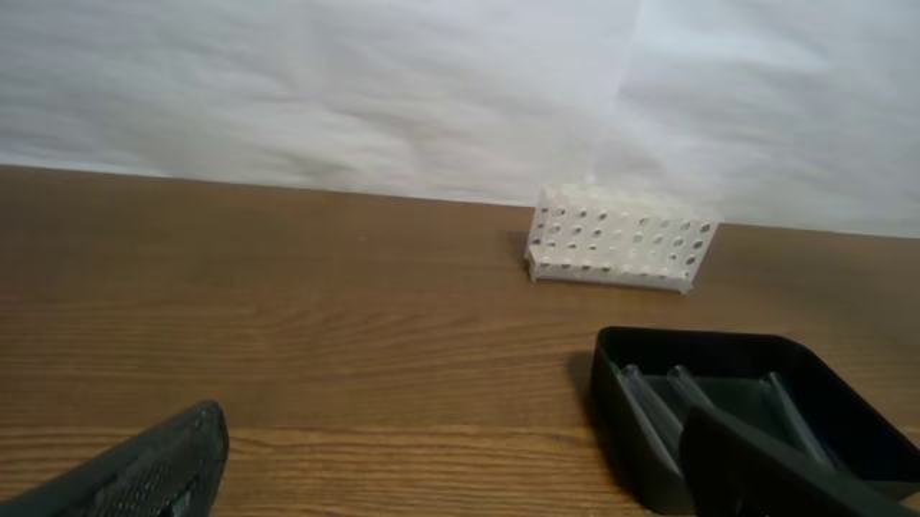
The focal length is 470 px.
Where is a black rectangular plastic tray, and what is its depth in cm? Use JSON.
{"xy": [726, 358], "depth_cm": 37.7}
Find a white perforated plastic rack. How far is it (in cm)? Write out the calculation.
Pixel: (611, 237)
Edge pixels: (530, 230), (708, 245)
Size in pixels = √((708 − 530)² + (245 − 230)²) = 179 px
Physical size ≈ 19.4 cm
Distance from the camera = focal length × physical size / size in pixels = 470 × 19.4 / 179 = 50.9 cm
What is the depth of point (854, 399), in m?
0.330
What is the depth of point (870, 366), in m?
0.437
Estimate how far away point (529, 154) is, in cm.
62.1
